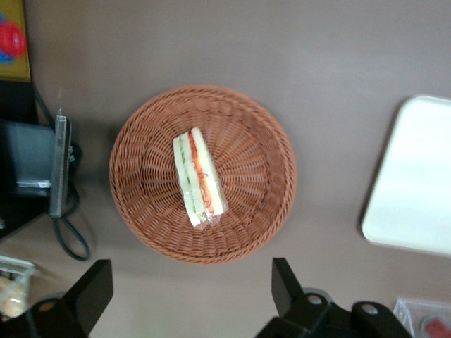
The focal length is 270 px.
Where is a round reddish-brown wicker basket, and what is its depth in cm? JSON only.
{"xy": [253, 141], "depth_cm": 45.7}
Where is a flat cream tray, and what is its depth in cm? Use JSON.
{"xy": [411, 175], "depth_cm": 47.7}
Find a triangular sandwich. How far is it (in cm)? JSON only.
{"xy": [199, 177], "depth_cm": 39.8}
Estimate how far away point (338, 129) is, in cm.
45.9
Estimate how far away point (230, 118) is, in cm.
44.3
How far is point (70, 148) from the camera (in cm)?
40.1
